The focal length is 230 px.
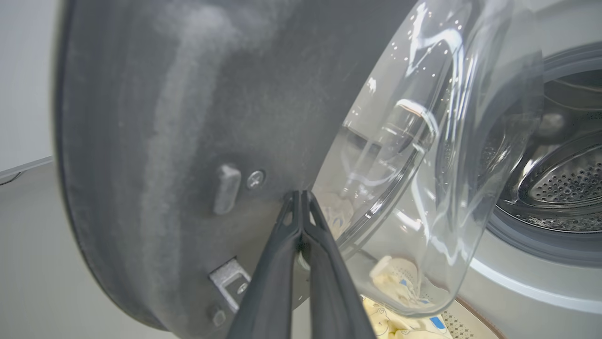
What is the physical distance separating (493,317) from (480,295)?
0.175 ft

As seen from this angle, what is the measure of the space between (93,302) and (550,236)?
90.8 cm

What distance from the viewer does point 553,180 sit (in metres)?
0.374

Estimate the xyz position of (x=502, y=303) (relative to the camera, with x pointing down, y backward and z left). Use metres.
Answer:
(0.247, -0.438, -0.403)

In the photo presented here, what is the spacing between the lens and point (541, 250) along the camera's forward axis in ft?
1.260

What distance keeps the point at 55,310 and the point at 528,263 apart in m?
0.935

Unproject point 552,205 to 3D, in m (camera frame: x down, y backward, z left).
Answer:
(0.046, -0.382, -0.444)

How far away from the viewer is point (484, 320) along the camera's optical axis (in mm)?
466

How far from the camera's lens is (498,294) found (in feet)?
1.441

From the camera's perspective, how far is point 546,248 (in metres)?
0.380

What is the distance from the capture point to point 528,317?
0.413m

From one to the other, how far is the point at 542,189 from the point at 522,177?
0.036m

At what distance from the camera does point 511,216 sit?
1.370ft

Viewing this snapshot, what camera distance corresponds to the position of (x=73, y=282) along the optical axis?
1.591 ft

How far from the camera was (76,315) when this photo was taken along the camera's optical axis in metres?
0.444

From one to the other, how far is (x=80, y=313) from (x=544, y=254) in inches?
35.45

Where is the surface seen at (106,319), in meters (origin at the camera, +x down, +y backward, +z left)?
(0.291, -0.455, 0.404)
